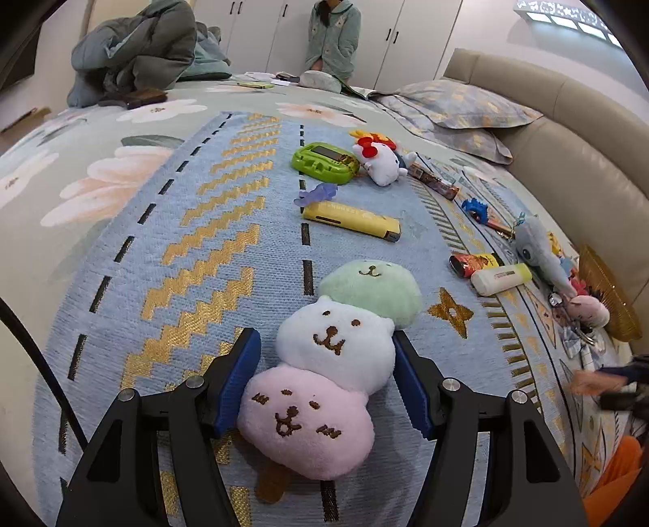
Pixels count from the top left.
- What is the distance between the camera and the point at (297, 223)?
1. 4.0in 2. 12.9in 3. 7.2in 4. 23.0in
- 3
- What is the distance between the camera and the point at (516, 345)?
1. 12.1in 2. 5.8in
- 2
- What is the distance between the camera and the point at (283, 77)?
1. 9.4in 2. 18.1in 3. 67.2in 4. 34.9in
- 4
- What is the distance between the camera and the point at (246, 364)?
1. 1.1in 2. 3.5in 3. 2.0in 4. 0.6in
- 2
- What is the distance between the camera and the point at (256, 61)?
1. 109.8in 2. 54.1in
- 2
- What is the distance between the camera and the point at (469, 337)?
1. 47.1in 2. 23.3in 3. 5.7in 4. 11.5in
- 3
